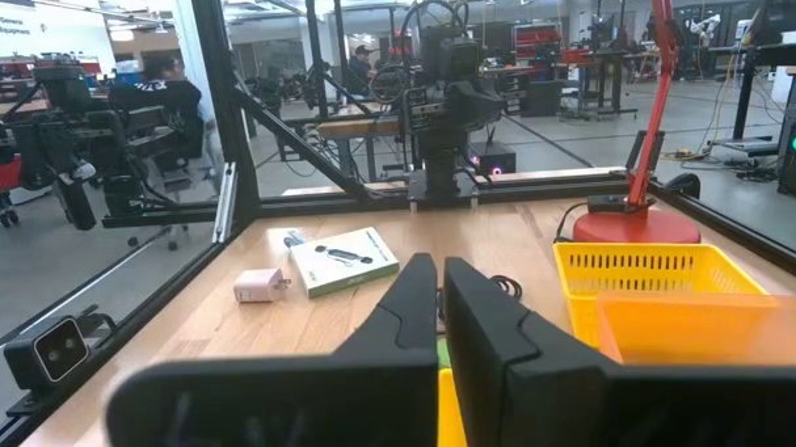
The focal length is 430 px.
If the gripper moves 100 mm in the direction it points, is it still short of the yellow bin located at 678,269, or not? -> yes
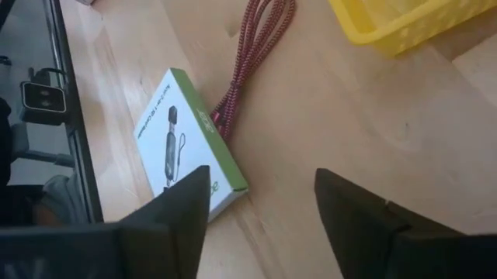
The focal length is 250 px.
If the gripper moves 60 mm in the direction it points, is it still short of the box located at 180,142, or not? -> yes
